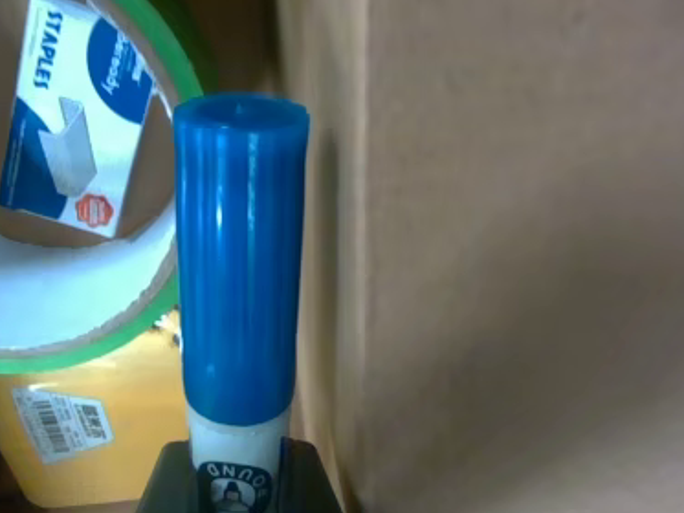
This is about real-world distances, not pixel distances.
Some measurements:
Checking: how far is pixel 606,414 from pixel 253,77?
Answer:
3.9 inches
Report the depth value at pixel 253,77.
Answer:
5.4 inches
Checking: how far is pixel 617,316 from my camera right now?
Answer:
2.9 inches
